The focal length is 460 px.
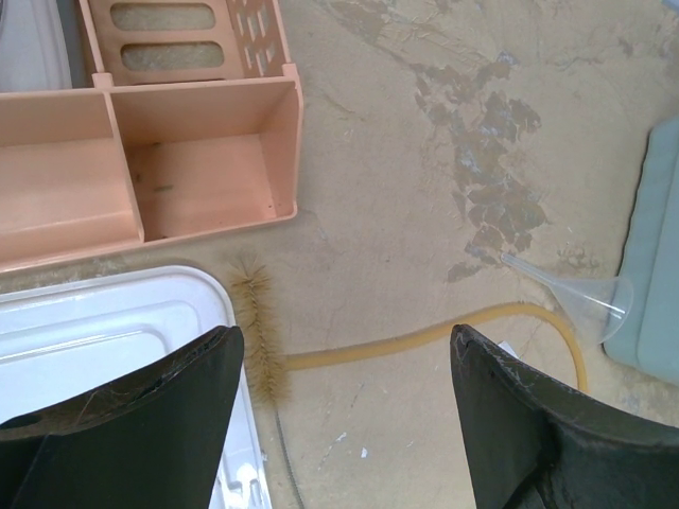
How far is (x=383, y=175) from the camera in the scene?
1.090 ft

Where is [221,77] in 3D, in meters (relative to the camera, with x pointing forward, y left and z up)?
(0.289, 0.073, 0.110)

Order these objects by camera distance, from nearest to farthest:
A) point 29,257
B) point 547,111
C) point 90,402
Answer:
1. point 90,402
2. point 29,257
3. point 547,111

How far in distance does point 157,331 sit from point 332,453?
0.14 metres

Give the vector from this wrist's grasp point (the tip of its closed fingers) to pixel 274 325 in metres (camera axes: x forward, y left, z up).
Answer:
(0.150, 0.044, -0.019)

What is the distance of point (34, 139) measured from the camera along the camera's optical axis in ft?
0.75

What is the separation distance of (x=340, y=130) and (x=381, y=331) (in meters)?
0.14

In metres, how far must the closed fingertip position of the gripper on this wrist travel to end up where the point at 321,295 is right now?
0.16

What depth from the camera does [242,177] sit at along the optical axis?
29.4 centimetres

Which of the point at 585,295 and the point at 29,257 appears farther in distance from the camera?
the point at 585,295

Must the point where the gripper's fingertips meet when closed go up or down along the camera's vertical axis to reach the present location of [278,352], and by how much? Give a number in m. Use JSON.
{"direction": "down", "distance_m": 0.037}

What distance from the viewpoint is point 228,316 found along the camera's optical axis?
0.915 feet

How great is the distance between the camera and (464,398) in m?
0.13

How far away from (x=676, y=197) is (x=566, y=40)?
175 mm

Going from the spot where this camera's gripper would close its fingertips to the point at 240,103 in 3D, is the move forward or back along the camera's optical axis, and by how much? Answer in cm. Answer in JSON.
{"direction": "forward", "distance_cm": 8.9}

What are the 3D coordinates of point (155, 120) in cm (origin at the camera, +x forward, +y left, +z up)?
(23.7, 9.3, 6.8)

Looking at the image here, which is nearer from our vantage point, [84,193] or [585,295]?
[84,193]

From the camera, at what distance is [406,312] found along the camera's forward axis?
13.17 inches

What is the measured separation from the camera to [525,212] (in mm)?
379

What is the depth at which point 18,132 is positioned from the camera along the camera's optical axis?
8.41 inches

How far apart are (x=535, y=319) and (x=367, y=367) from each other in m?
0.16

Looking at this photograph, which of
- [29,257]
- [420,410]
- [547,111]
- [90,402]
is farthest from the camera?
[547,111]

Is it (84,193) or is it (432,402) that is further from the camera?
(432,402)

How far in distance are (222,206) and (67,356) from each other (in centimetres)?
11.7

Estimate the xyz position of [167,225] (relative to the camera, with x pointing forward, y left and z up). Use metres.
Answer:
(0.276, 0.101, 0.017)

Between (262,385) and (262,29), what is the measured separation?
207 mm

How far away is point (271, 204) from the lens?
0.980 ft
